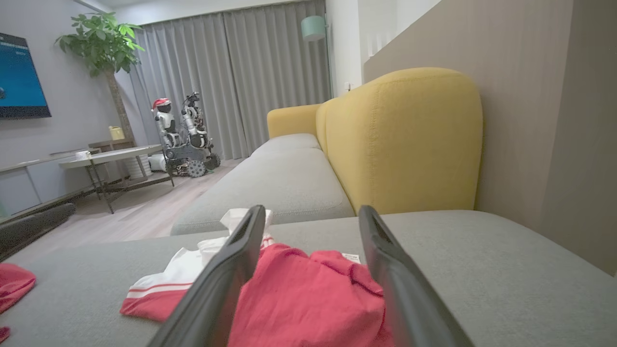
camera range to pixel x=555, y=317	0.24 metres.
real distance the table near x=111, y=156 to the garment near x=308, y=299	2.30 metres.
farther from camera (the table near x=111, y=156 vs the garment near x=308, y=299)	The table.
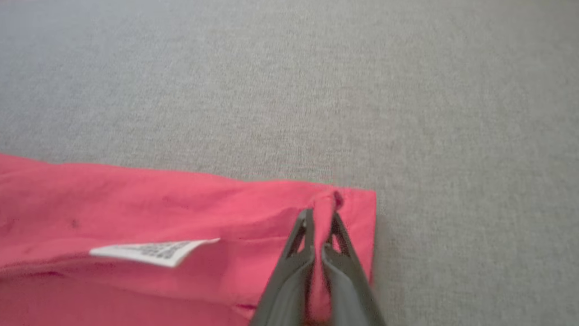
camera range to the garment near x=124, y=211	0.15 metres.
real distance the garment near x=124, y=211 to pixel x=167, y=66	0.13 metres.
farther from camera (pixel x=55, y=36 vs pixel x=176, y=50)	Pixel x=55, y=36.
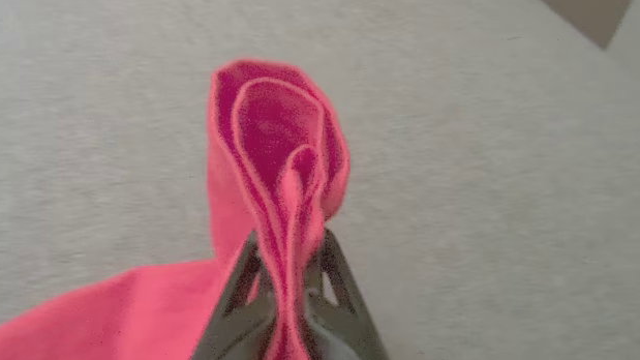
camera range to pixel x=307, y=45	0.31 metres.
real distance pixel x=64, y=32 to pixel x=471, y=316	0.28 metres.
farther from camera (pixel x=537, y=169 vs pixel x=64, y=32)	Pixel x=64, y=32.
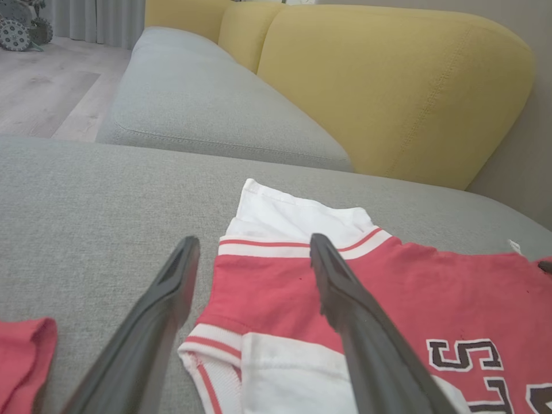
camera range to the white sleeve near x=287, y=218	0.27 metres.
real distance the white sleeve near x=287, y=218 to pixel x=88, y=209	0.17 metres.
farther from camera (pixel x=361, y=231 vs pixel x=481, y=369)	Pixel x=361, y=231.
